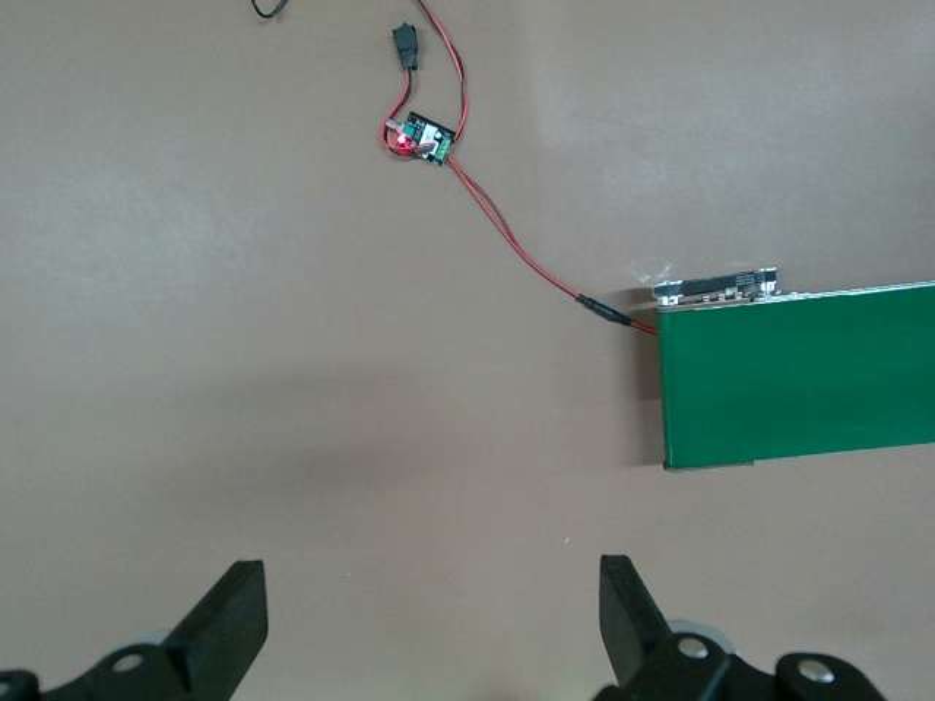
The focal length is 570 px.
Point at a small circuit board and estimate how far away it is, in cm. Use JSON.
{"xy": [427, 135], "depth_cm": 54.3}
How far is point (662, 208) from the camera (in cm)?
55.6
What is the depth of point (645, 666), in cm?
10.4
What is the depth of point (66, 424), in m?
0.618
